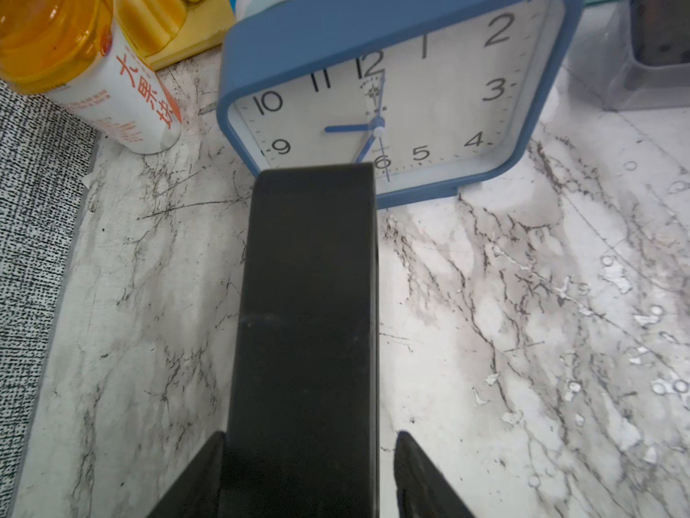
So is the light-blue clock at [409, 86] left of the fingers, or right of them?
Right.
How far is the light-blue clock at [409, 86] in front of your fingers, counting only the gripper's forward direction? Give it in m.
Roughly 0.08 meters.
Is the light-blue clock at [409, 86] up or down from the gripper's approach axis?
Up.
